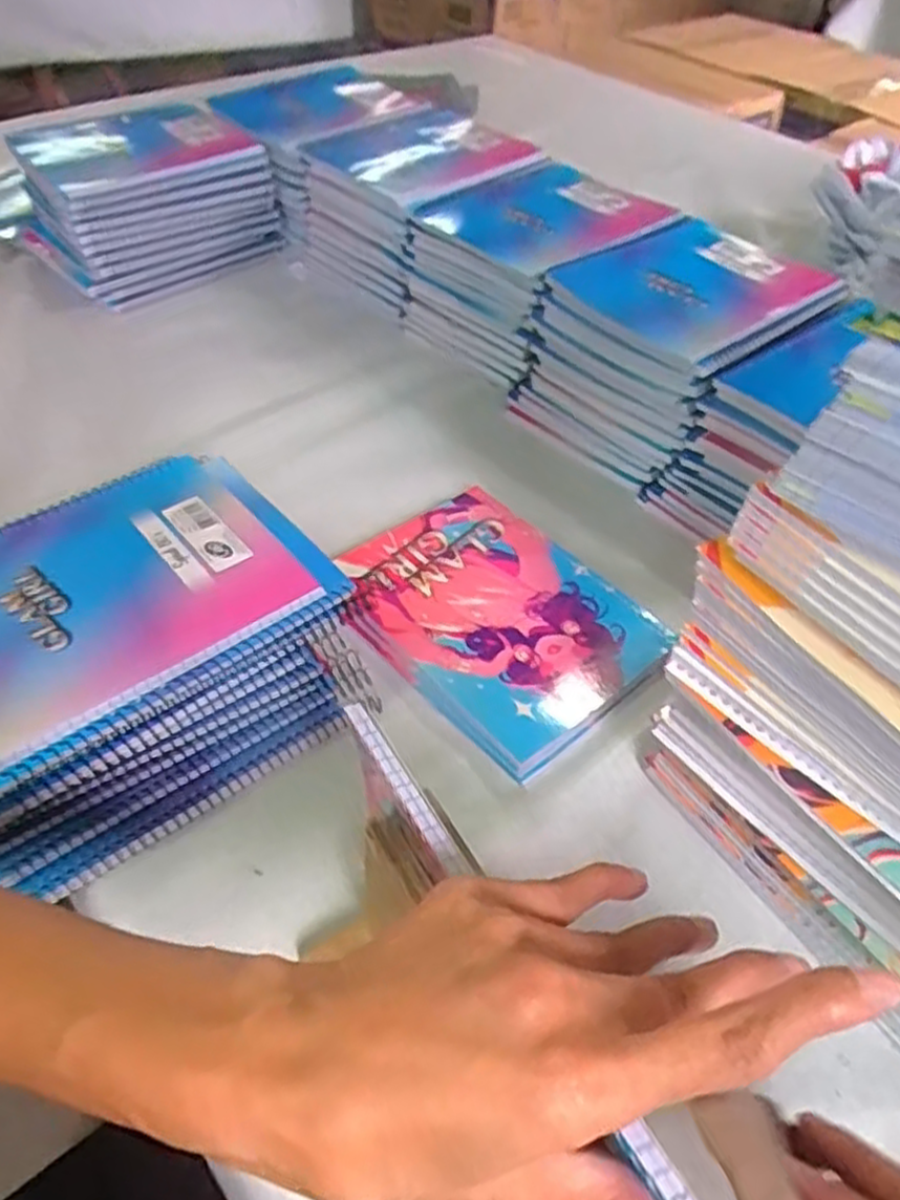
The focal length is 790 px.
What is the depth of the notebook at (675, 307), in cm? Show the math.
Edge pixels: (548, 274), (839, 288)
Real size ≈ 23.5 cm
Size in pixels = √((839 − 548)² + (288 − 274)²) = 291 px
Distance from the camera = focal length × real size / size in pixels = 790 × 23.5 / 291 = 63.8 cm
